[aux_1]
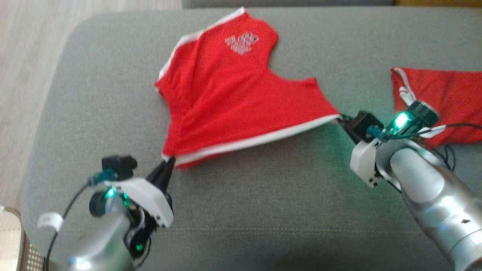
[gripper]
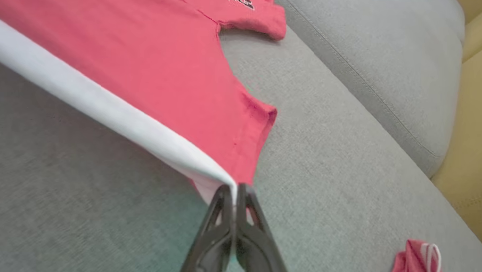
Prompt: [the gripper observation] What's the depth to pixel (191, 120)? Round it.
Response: 0.17 m

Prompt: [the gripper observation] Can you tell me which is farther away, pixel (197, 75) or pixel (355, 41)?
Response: pixel (355, 41)

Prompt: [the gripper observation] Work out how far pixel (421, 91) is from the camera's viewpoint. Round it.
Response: 0.55 m

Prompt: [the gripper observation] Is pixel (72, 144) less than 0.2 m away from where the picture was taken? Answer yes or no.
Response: yes

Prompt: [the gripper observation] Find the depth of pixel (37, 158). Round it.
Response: 0.14 m

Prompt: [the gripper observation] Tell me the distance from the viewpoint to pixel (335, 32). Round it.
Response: 0.51 m

